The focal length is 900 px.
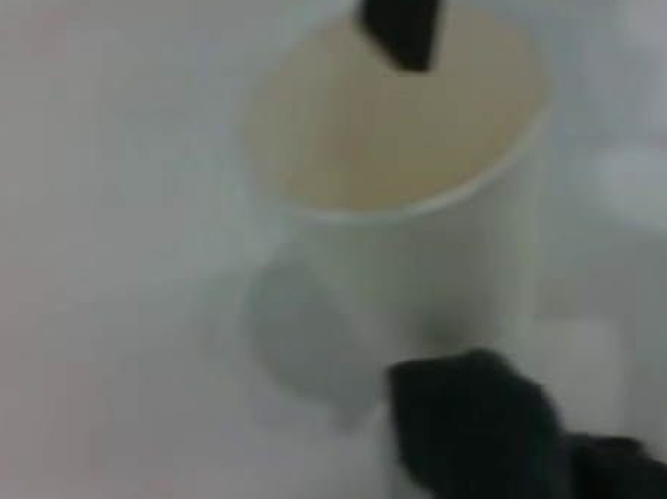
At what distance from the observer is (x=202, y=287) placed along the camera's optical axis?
11.27 inches

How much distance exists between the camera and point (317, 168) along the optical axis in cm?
21.7

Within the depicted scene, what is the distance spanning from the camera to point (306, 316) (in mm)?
270

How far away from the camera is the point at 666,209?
263 millimetres

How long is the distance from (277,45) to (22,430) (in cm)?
17.4

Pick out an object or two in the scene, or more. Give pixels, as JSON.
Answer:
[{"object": "cup", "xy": [396, 169]}, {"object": "rag", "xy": [531, 495]}]

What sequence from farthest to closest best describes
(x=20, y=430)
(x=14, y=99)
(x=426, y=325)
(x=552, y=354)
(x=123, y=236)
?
(x=14, y=99)
(x=123, y=236)
(x=20, y=430)
(x=552, y=354)
(x=426, y=325)

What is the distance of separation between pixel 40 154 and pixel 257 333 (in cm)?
13.3

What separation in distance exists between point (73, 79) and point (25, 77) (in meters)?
0.02

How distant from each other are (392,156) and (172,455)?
0.10 meters

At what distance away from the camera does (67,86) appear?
0.37 m

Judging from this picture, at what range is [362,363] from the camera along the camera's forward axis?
0.835 ft

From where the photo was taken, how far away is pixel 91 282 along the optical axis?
0.30 m

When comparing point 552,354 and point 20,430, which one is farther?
point 20,430

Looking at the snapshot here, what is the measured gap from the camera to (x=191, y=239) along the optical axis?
30.1cm

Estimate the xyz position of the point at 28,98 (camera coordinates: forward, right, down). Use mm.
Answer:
(372, -124, -62)

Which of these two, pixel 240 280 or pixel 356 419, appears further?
pixel 240 280

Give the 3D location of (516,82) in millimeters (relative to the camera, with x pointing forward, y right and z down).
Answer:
(205, 42, -38)
